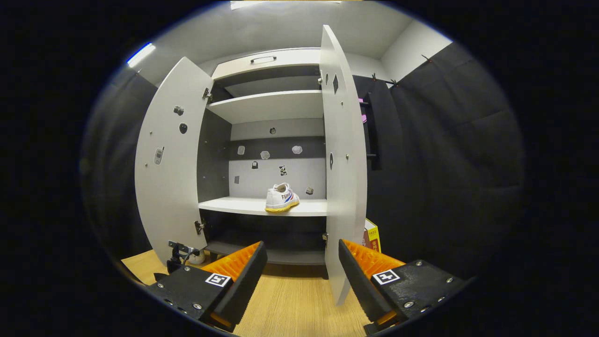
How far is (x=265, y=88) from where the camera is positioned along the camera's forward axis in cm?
64.3

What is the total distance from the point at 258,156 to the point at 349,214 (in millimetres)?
630

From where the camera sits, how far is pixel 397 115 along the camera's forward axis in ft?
2.855

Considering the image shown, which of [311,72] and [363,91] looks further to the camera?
[363,91]

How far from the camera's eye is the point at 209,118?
53.1cm

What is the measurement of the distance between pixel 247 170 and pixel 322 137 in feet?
1.405

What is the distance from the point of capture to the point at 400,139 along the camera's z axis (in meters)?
0.847

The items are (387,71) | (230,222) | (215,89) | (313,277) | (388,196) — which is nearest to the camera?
(313,277)

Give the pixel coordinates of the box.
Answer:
(372, 238)

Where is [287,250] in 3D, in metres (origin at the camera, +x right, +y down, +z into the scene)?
(-0.045, 0.308, 0.453)

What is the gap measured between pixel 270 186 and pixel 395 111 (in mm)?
1071

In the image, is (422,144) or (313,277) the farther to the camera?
(422,144)

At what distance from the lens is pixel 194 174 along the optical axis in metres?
0.451

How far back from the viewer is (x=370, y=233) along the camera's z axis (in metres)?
0.456

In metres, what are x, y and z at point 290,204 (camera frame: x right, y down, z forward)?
(-0.029, 0.116, 0.459)

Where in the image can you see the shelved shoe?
(281, 198)

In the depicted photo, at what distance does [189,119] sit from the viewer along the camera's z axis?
393mm

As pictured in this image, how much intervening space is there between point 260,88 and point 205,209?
698 millimetres

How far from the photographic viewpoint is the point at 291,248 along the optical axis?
1.534 ft
